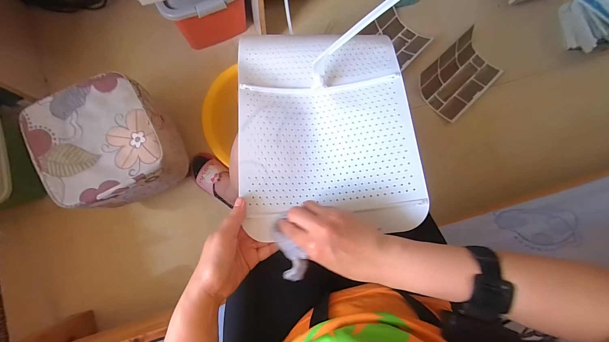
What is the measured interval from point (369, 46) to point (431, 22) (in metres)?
0.80

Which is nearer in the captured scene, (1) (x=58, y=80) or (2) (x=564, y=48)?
(1) (x=58, y=80)

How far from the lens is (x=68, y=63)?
0.95 metres

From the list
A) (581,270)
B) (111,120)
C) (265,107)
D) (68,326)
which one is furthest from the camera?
(68,326)

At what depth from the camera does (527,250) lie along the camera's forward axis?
0.56 meters

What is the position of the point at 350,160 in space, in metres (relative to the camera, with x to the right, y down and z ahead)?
(0.071, -0.016, 0.427)

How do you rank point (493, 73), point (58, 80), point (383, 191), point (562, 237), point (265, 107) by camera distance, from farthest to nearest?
point (493, 73)
point (58, 80)
point (562, 237)
point (265, 107)
point (383, 191)

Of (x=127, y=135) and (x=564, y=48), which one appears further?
(x=564, y=48)

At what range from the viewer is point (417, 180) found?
1.255 ft

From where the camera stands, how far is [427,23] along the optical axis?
42.34 inches

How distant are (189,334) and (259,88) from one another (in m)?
0.35

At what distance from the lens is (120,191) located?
650 mm

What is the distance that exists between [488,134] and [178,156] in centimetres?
99.5

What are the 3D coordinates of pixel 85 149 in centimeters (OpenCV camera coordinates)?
(-49.3, -4.8, 62.6)

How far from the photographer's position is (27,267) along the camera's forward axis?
81.4 centimetres

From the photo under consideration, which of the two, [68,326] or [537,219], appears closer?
[537,219]

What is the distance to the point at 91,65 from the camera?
98.8 centimetres

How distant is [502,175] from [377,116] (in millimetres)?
767

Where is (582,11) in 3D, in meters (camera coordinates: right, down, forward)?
(0.982, -0.564, 0.980)

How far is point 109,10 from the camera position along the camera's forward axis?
990 millimetres

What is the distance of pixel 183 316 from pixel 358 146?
0.32m

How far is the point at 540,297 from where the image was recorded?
27.3cm

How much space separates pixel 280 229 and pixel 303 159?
0.12 metres
